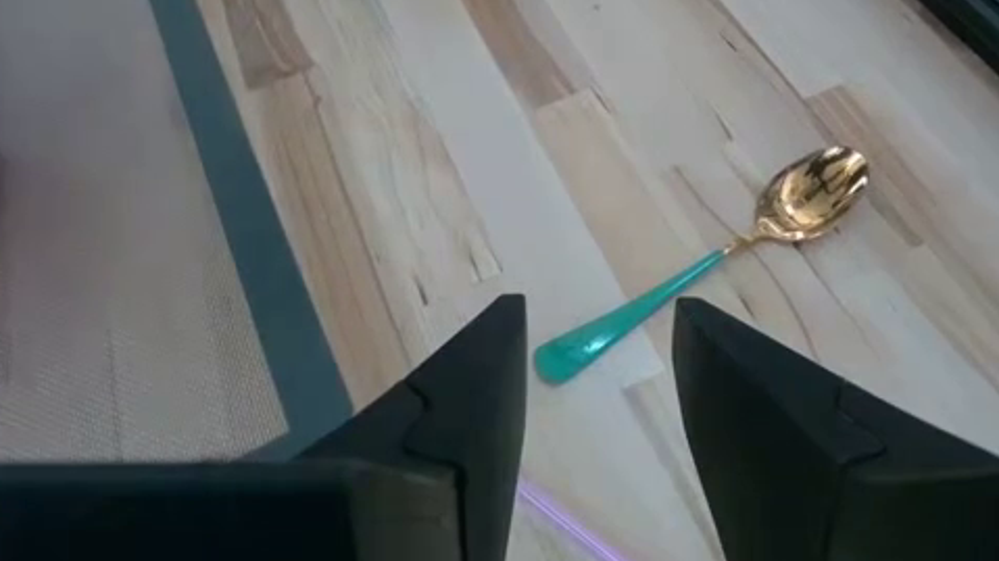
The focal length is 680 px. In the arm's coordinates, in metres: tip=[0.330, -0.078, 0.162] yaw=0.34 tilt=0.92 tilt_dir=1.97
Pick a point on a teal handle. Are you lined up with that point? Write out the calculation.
Teal handle: at (574, 349)
Spot straight below the gripper: (597, 496)
Error right in the image: about -0.008 m
Error up in the image: about 0.057 m
Image right, in the arm's axes = (cos(yaw), sin(yaw)) = (cos(0.34), sin(0.34)) = (0.943, 0.333)
Image up, in the arm's axes = (-sin(yaw), cos(yaw)) = (-0.333, 0.943)
Move = error right * image right + error up * image up = -0.008 * (0.943, 0.333) + 0.057 * (-0.333, 0.943) = (-0.027, 0.051) m
Target = tip + move = (0.330, -0.078) + (-0.027, 0.051) = (0.303, -0.027) m
Length of the move = sqrt((-0.027)^2 + 0.051^2) = 0.058 m
Lined up (within 0.02 m)? 0.058 >= 0.02, so no
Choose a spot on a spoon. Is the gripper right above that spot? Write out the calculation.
Spoon: at (812, 192)
Spot straight below the gripper: (597, 496)
Error right in the image: about 0.100 m
Error up in the image: about 0.123 m
Image right, in the arm's axes = (cos(yaw), sin(yaw)) = (cos(0.34), sin(0.34)) = (0.943, 0.333)
Image up, in the arm's axes = (-sin(yaw), cos(yaw)) = (-0.333, 0.943)
Move = error right * image right + error up * image up = 0.100 * (0.943, 0.333) + 0.123 * (-0.333, 0.943) = (0.053, 0.149) m
Target = tip + move = (0.330, -0.078) + (0.053, 0.149) = (0.383, 0.071) m
Length of the move = sqrt(0.053^2 + 0.149^2) = 0.158 m
Lined up (within 0.02 m)? 0.158 >= 0.02, so no
